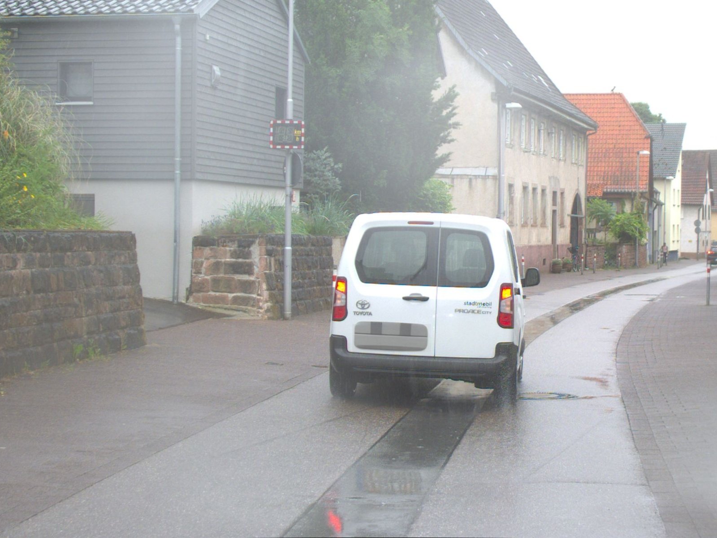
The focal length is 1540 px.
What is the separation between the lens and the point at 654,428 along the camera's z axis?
42.1 feet

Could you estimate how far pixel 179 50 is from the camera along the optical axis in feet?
87.2

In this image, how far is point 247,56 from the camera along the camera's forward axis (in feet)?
93.5

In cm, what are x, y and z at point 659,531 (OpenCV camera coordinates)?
(164, 142, 834)

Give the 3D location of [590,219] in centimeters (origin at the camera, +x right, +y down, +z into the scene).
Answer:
(1141, -241, 7542)

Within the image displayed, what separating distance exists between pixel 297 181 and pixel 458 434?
60.5 feet

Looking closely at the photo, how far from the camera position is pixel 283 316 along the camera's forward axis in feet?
85.0

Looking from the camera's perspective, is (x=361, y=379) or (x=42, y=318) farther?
(x=42, y=318)

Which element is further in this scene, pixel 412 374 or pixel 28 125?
pixel 28 125

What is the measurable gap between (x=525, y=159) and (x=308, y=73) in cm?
2679

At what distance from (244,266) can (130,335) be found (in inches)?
314

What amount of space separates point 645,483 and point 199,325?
47.1ft

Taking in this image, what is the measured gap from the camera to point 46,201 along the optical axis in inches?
690

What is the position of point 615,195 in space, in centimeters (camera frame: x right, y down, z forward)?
(1330, -379, 7932)

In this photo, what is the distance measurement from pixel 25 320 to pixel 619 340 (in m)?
11.7

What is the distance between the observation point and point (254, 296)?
85.9ft

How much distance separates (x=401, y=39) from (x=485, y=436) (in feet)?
73.6

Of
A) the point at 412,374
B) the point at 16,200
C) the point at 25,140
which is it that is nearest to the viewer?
the point at 412,374

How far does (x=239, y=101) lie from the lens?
27.9 m

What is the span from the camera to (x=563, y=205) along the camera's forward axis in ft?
215

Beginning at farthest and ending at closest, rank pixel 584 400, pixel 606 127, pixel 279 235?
pixel 606 127 → pixel 279 235 → pixel 584 400

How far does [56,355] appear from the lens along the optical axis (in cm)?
1602

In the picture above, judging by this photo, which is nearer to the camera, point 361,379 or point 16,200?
point 361,379
